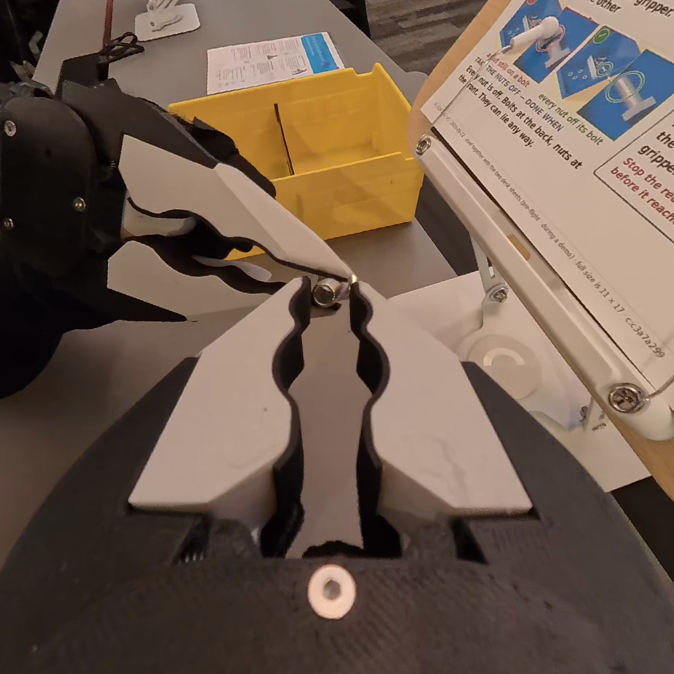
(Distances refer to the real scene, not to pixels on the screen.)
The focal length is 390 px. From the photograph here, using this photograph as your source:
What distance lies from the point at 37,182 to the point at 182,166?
2.72 inches

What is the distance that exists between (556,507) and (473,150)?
234 millimetres

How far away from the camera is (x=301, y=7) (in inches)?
39.13

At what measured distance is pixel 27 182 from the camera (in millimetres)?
162

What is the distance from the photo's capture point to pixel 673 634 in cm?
5.2

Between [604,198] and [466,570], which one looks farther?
[604,198]

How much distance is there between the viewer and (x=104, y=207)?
0.16 m

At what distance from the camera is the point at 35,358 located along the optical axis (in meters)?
0.40

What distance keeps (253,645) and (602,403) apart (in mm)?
172

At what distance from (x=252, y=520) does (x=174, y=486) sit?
0.01 metres

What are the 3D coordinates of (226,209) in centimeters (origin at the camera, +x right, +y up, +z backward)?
(-4.3, 4.9, -14.7)

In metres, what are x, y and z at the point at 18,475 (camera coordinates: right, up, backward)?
(-0.277, -0.119, -0.338)

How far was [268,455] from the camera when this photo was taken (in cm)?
7.2

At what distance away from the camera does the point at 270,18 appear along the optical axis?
971 mm

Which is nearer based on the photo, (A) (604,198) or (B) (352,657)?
(B) (352,657)

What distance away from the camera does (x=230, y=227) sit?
148 mm

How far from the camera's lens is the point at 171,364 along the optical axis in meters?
0.39

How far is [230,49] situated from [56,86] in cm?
39.9

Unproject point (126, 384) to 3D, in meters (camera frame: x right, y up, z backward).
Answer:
(-0.207, -0.045, -0.382)

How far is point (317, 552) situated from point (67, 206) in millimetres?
266
